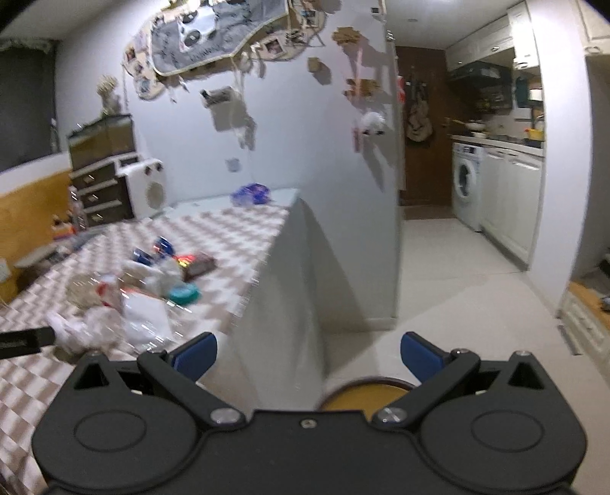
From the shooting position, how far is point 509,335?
3.887 feet

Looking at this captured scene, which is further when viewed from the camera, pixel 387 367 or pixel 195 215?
pixel 387 367

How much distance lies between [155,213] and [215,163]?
33.0cm

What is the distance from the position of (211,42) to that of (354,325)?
1.483 meters

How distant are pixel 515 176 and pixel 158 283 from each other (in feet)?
7.174

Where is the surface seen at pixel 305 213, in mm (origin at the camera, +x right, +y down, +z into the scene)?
(-26, -211, 1178)

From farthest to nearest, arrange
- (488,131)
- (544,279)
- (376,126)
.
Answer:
(488,131) > (544,279) > (376,126)

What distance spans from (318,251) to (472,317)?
3.059 ft

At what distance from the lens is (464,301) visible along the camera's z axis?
1.501 meters

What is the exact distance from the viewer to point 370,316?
1394 millimetres

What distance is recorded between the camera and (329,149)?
1049 millimetres

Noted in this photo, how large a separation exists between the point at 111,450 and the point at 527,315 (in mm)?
1822

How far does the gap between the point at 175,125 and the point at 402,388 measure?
127.8cm

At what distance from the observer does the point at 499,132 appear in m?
2.274

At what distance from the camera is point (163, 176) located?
101.3 centimetres

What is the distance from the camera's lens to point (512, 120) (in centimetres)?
197.9

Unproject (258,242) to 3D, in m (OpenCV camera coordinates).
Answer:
(-0.114, -0.046, 0.604)

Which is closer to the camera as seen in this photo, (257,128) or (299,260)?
(299,260)

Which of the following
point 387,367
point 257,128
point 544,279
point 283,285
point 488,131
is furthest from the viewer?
point 488,131

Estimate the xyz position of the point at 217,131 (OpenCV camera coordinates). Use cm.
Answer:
(-39.3, -55.3, 104.6)

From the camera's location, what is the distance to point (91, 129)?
85.3cm

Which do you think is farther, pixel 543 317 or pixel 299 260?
pixel 543 317

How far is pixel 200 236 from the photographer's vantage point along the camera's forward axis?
0.704 meters
